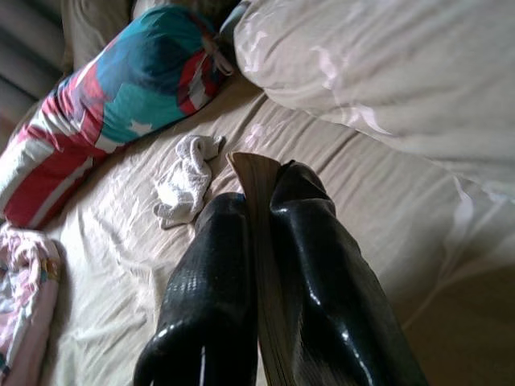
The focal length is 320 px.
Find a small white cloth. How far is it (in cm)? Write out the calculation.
Pixel: (183, 185)
Edge pixels: (170, 226), (197, 135)
Apparent size = √((197 - 170)² + (226 - 135)²) = 95 px
Actual size ≈ 16.8 cm
Distance = focal length × actual size / apparent size = 320 × 16.8 / 95 = 56.6 cm
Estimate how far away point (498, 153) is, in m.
0.218
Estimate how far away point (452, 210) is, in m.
0.268
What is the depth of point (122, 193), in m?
0.740
